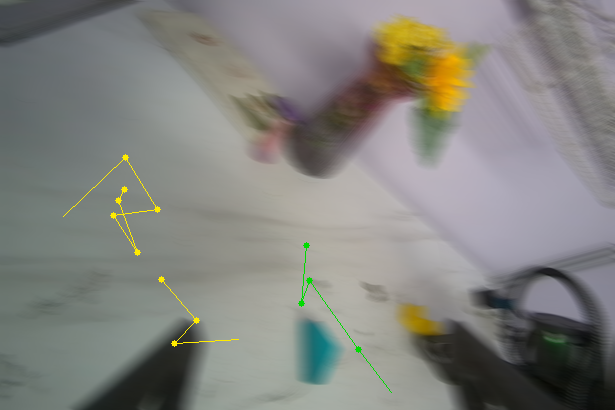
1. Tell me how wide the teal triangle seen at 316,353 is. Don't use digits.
four centimetres
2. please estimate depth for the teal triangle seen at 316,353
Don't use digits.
twenty-eight centimetres
